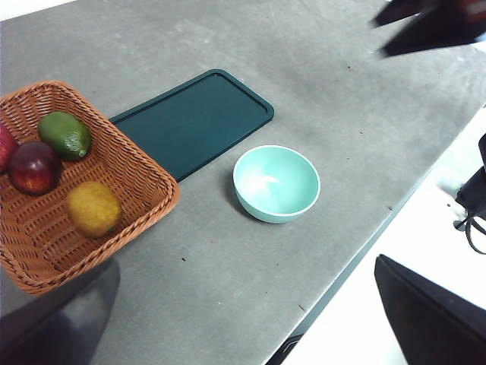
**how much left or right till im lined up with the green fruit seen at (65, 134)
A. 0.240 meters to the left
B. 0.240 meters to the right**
A

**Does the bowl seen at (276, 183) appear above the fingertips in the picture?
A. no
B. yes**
B

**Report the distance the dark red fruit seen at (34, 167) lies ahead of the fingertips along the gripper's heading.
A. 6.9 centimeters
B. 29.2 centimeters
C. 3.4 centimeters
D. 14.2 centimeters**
B

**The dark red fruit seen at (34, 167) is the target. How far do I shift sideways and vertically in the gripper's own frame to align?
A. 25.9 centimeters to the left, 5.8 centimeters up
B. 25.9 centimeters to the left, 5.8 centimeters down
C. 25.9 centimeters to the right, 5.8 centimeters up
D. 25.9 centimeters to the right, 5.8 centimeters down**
B

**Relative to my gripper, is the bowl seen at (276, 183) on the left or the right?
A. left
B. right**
B

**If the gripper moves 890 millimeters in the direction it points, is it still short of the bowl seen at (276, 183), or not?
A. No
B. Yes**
A

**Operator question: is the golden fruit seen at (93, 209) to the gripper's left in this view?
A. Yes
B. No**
A

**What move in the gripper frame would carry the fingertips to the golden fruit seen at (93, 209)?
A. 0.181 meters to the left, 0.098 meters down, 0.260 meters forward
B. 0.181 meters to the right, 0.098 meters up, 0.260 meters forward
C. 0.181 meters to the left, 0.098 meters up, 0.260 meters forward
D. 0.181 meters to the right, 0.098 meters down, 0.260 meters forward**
A

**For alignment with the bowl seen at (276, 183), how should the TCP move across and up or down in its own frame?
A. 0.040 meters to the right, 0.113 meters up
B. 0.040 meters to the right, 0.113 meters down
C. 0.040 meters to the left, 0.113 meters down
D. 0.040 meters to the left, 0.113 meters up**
B

